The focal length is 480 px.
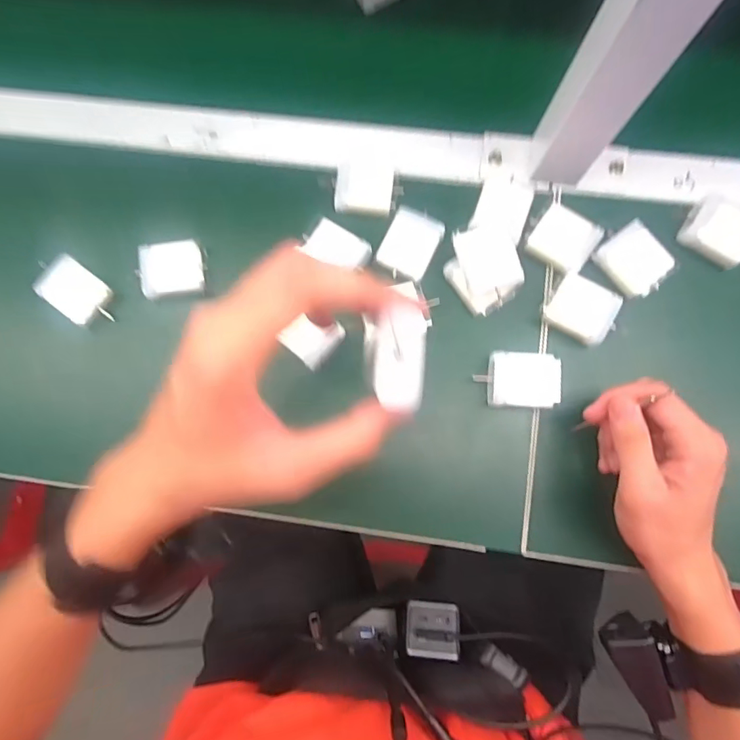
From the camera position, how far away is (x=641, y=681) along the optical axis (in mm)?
341

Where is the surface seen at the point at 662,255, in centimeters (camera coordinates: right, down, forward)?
(22.7, -8.8, 38.7)

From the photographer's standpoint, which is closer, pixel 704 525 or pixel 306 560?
pixel 704 525

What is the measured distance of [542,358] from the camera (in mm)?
371

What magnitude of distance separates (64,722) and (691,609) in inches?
50.63

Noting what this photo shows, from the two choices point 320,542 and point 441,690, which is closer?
point 441,690

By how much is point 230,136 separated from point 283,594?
1.494 feet

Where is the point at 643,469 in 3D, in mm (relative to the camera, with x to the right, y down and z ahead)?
(170, 63, 302)

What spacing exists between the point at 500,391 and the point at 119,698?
1277mm

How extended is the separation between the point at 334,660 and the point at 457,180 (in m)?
0.448

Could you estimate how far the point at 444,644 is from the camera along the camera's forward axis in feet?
1.394

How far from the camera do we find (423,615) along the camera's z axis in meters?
0.436

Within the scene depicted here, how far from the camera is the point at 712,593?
1.019 feet

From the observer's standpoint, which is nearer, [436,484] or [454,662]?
[436,484]

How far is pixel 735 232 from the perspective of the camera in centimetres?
38.9

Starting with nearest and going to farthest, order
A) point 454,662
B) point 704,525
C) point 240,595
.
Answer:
point 704,525 → point 454,662 → point 240,595

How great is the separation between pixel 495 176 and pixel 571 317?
5.28 inches

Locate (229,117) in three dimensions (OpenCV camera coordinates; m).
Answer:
(-0.124, -0.220, 0.425)

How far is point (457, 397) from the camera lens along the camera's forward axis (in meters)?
0.378

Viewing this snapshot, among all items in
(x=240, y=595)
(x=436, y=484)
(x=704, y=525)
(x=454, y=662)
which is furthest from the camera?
(x=240, y=595)

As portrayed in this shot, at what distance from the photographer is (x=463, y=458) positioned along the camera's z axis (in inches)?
14.75

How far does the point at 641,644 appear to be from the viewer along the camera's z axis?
12.86 inches

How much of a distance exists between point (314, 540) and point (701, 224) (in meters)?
0.467
